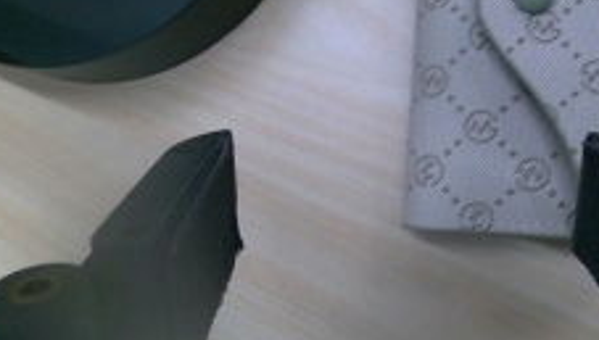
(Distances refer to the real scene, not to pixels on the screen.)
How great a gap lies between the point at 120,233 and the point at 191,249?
0.01 meters

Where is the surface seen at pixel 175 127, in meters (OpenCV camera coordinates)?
(-0.040, -0.014, 0.194)

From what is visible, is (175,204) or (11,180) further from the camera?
(11,180)

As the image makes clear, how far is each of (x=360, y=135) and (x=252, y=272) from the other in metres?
0.06

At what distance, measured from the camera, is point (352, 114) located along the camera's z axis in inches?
6.99

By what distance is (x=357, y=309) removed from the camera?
0.576ft

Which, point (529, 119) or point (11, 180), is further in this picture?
point (11, 180)

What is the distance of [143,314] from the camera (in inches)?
2.86

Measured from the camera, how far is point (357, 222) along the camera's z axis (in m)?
0.18

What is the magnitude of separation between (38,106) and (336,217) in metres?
0.11

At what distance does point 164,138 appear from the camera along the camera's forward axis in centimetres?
19.5

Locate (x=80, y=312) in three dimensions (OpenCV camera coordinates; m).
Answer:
(-0.023, 0.015, 0.065)

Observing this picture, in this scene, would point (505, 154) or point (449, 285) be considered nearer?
point (505, 154)

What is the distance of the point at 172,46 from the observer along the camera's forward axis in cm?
17.7

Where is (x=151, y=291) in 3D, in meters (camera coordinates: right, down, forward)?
(-0.017, 0.014, 0.072)

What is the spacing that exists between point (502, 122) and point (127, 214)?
0.10 meters

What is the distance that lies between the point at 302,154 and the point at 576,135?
82 millimetres

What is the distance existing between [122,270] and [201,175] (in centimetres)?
2.2

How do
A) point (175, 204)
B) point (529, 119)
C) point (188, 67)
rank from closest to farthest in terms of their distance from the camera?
point (175, 204) < point (529, 119) < point (188, 67)

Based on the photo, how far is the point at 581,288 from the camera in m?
0.16

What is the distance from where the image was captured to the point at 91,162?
202mm

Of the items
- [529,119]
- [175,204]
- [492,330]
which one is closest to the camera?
[175,204]

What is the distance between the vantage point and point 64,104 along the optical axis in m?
0.21
